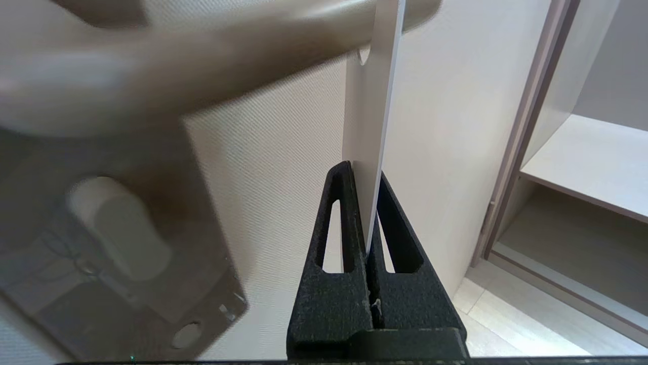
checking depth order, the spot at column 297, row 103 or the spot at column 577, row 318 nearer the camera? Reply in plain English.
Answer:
The spot at column 297, row 103, it seems.
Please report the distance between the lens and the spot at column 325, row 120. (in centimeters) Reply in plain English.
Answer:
Its depth is about 24.5 centimetres.
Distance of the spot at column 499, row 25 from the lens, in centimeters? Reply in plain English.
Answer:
49.5 centimetres from the camera.
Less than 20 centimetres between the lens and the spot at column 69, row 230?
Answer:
Yep
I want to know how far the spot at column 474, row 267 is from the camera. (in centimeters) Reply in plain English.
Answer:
About 114.7 centimetres from the camera.
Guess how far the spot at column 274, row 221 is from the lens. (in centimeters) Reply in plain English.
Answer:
About 24.6 centimetres.
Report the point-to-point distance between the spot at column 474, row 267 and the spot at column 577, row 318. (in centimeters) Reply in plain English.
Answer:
Around 30.8 centimetres.
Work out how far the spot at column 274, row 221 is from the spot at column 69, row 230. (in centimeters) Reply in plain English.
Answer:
Just about 14.2 centimetres.
